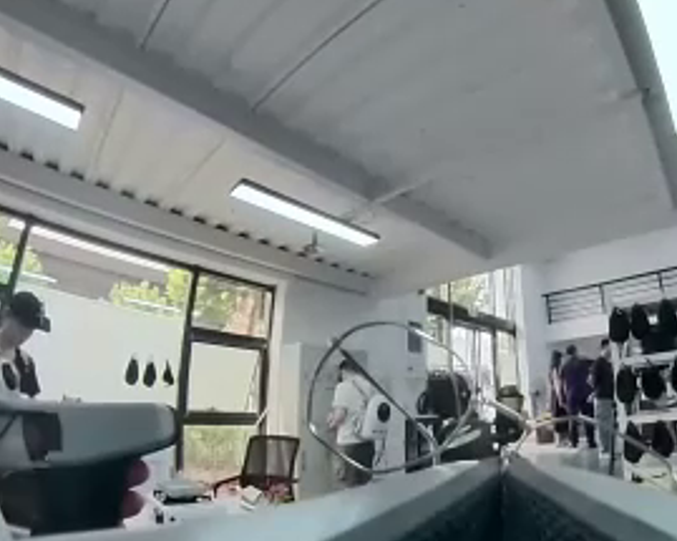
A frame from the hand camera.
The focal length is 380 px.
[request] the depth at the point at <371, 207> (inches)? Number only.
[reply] 122.9
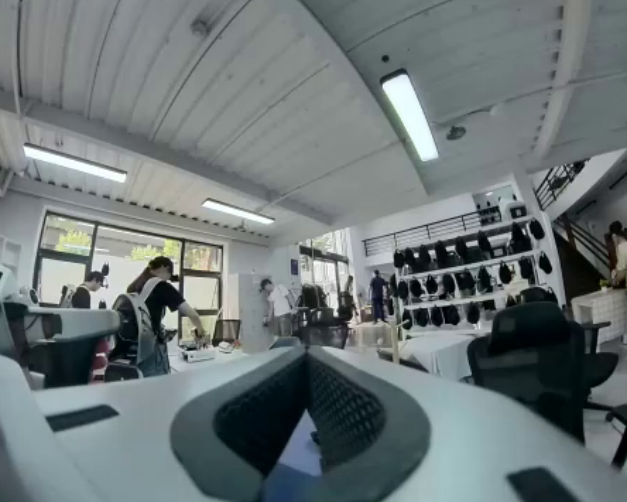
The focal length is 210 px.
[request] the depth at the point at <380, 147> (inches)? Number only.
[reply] 92.7
